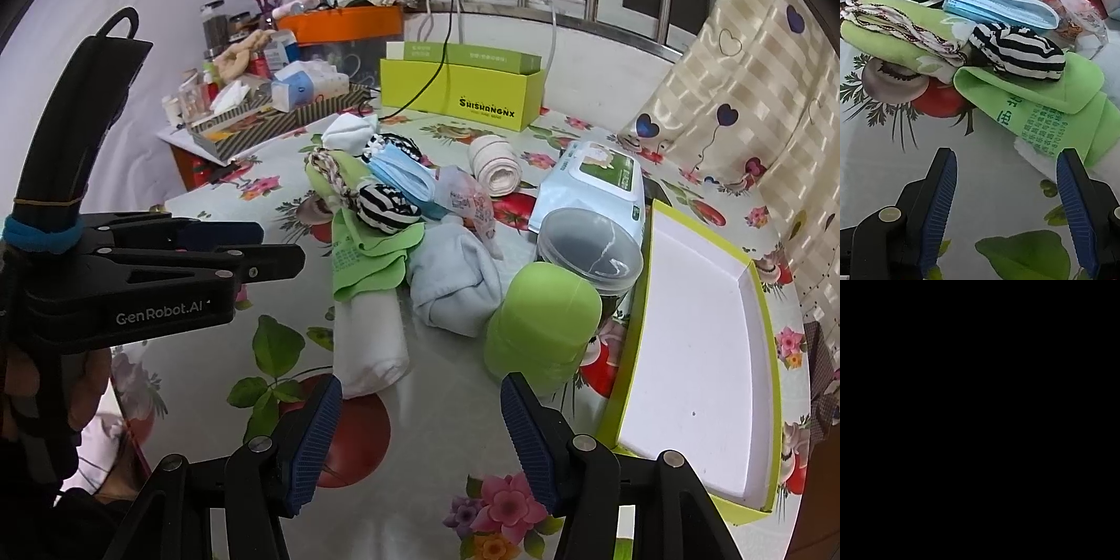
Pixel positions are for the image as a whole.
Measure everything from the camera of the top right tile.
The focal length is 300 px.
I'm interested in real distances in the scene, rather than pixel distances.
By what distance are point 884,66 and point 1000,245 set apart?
15.4 cm

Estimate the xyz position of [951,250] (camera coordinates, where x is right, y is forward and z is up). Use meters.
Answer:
(-0.016, 0.157, -0.061)

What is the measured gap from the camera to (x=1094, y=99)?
0.163 m

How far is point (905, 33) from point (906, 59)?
0.061 ft

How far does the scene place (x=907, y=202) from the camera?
0.092 metres

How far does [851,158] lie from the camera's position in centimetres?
18.2

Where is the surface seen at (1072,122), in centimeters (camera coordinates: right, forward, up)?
(5.1, 16.1, 0.9)

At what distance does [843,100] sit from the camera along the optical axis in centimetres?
20.4

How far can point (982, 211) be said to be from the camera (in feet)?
0.554

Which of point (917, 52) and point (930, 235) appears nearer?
point (930, 235)

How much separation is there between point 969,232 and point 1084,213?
0.300 feet

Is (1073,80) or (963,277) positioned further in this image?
(1073,80)

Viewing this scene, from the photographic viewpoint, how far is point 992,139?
192mm

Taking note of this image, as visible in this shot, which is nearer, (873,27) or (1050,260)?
(1050,260)

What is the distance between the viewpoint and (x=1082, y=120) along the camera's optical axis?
16.1 centimetres

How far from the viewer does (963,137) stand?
19.2 cm
